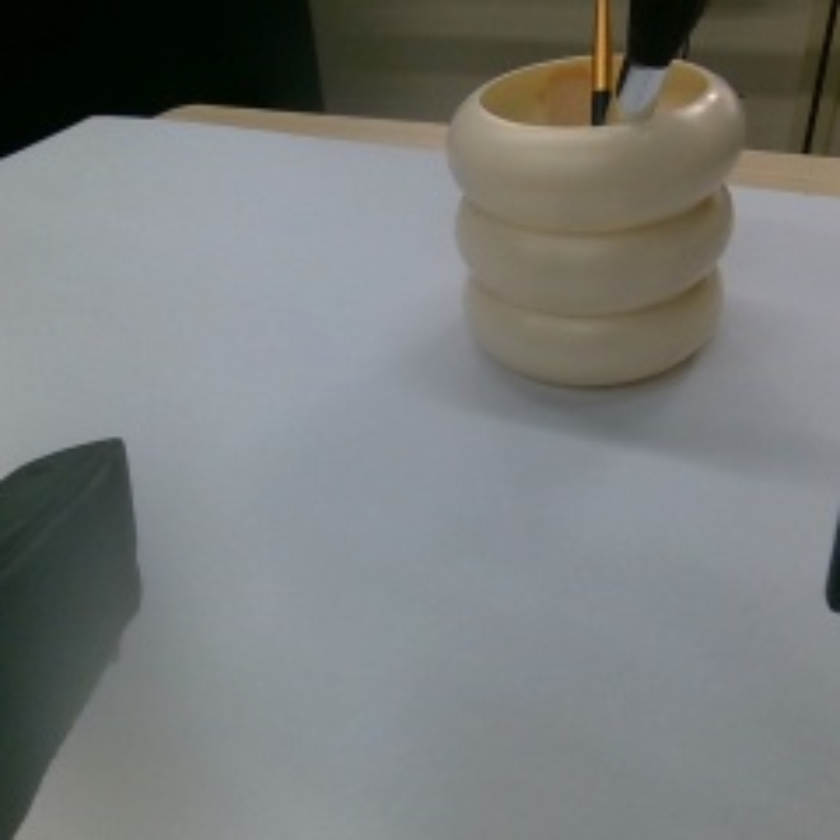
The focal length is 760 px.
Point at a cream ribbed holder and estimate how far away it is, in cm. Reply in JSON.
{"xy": [593, 215], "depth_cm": 24.2}
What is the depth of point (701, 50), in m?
1.38
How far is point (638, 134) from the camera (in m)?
0.23
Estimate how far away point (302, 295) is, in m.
0.38
